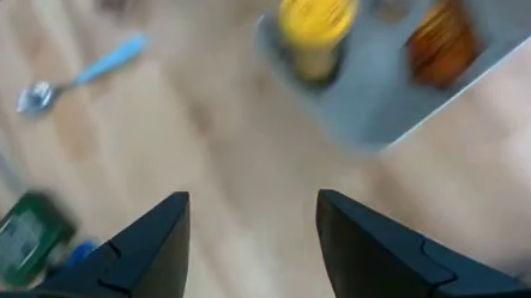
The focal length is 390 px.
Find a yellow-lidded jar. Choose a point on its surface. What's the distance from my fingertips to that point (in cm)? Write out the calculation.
Where the fingertips would meet: at (262, 212), depth ≈ 10.9 cm
Yellow-lidded jar: at (320, 11), depth ≈ 26.0 cm
Ahead = object depth - fingertip depth = 26.0 - 10.9 = 15.1 cm
Right of the fingertips ≈ 5.3 cm
Down from the fingertips ≈ -10.8 cm
Distance = √(ahead² + right² + down²) = √(15.1² + 5.3² + (-10.8)²) = 19.3 cm
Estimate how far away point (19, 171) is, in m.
0.420
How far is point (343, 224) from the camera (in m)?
0.087
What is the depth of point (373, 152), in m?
0.340
